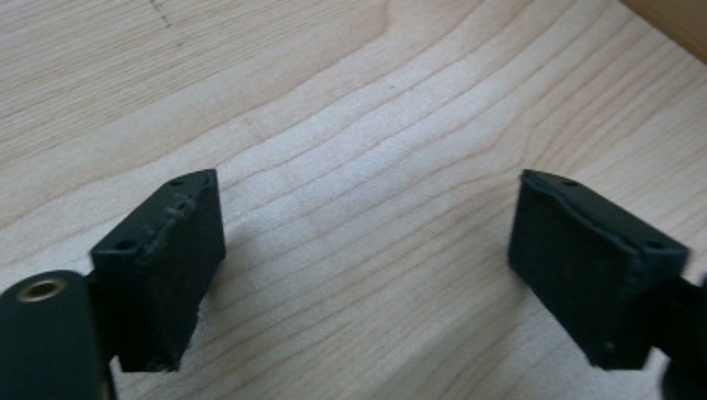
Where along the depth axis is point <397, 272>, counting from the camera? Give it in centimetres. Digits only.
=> 10.1
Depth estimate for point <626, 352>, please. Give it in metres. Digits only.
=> 0.064
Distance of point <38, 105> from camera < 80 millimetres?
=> Nope.
